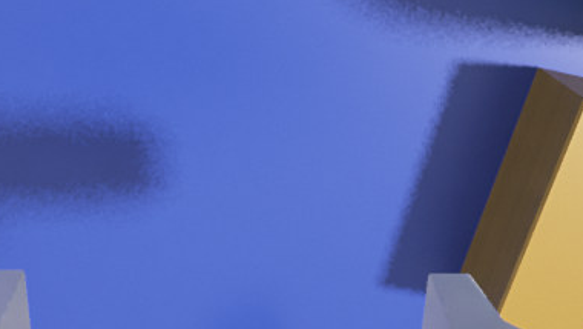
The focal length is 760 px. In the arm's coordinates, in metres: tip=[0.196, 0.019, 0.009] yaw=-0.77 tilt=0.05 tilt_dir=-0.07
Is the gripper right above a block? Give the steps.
Block: pixel (566, 202)
Where the gripper would land: (218, 172)
Offset right in the picture ≈ 0.088 m
Offset up in the picture ≈ 0.004 m
Picture right, in the arm's axes = (cos(yaw), sin(yaw)) = (cos(-0.77), sin(-0.77)) = (0.718, -0.696)
Picture up, in the arm's axes = (-sin(yaw), cos(yaw)) = (0.696, 0.718)
Move = offset right · picture right + offset up · picture up = 0.088 · (0.718, -0.696) + 0.004 · (0.696, 0.718) = (0.066, -0.058) m
New position = tip + move = (0.196, 0.019) + (0.066, -0.058) = (0.262, -0.039) m
Distance to move = √(0.066² + (-0.058)²) = 0.088 m
Lined up (within 0.02 m)? 0.088 ≥ 0.02, so no
